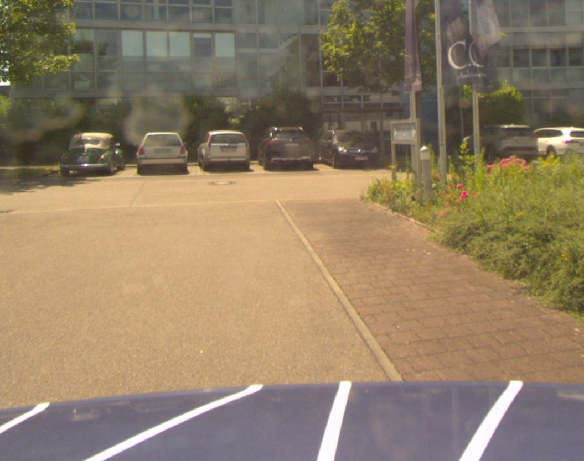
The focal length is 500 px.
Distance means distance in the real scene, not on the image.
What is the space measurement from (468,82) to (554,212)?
12.2 ft

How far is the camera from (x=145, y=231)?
8820 millimetres

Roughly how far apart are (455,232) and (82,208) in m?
8.30

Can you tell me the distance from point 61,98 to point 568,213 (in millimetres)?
25873

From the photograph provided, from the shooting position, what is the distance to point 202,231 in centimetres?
869

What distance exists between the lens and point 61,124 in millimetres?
22273

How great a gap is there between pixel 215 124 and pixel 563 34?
22101 mm

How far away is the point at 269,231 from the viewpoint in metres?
8.45

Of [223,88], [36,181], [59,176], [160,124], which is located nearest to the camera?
[36,181]

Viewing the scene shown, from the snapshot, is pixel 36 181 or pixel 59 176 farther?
pixel 59 176

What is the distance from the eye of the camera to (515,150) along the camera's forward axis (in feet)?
63.6

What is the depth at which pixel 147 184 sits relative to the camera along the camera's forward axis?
1606cm

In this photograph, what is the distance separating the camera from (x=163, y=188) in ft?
49.6

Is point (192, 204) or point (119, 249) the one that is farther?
point (192, 204)

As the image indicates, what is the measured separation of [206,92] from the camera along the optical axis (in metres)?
27.2

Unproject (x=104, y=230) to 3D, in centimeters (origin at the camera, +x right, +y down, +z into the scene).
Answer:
(-311, -7, 908)

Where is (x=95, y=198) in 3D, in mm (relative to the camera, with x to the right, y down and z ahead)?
(-4821, -889, 13259)

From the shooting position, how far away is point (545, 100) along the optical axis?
29.1 metres

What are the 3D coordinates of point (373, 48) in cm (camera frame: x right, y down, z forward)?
(330, -728, 1918)

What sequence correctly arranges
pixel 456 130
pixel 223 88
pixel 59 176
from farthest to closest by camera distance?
pixel 223 88 → pixel 456 130 → pixel 59 176

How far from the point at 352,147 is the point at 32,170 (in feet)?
39.4

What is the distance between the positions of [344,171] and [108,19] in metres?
16.0

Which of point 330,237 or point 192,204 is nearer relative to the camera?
point 330,237
